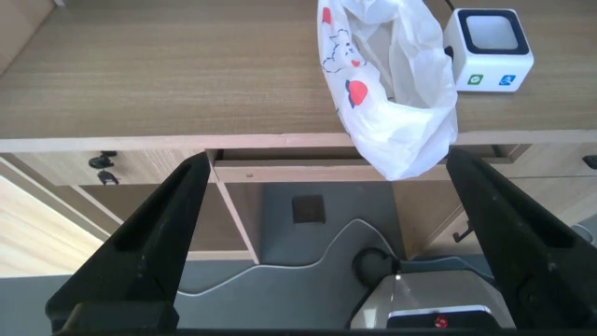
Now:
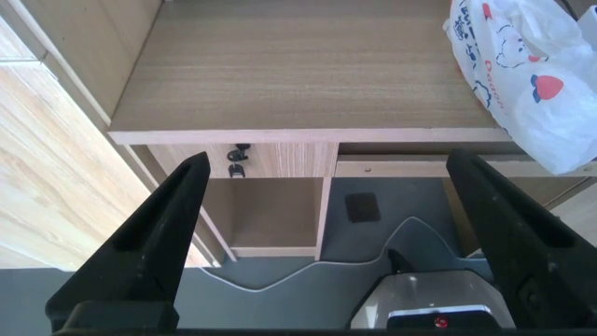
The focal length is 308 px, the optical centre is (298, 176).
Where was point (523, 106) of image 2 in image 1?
[346, 112]
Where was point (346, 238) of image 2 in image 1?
[289, 241]
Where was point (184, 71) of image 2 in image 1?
[53, 78]
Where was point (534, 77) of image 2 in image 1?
[347, 82]
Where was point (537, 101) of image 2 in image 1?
[353, 106]
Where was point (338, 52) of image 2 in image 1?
[213, 57]
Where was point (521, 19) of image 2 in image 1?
[399, 21]
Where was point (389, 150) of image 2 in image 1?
[269, 155]
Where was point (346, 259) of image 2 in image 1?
[287, 262]
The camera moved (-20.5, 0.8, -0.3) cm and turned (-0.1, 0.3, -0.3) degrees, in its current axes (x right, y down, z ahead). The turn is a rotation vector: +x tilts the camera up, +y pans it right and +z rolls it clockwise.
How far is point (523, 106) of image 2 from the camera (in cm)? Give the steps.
Match in image 1: (346, 112)
Lens distortion: small
Corrected for the turn = (346, 112) rotated by (0.1, -0.3, 0.3) degrees = (345, 112)
Shift in x = 345 - 523 = -178 px
Pixels from centre = 345 - 298 = 47 px
Depth = (focal length × move right - pixels from centre × move ahead) / shift = (308 × (-20.5) - 47 × (-0.3)) / (-178) = (-6314 - (-14.1)) / (-178) = -6299.9 / (-178) = 35.4 cm
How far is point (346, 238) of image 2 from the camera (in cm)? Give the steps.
Match in image 1: (289, 241)
Lens distortion: small
Corrected for the turn = (289, 241) rotated by (0.1, -0.3, 0.3) degrees = (287, 240)
Shift in x = 287 - 346 = -59 px
Pixels from centre = 287 - 298 = -11 px
Depth = (focal length × move right - pixels from centre × move ahead) / shift = (308 × (-20.5) - (-11) × (-0.3)) / (-59) = (-6314 - 3.3) / (-59) = -6317.3 / (-59) = 107.1 cm
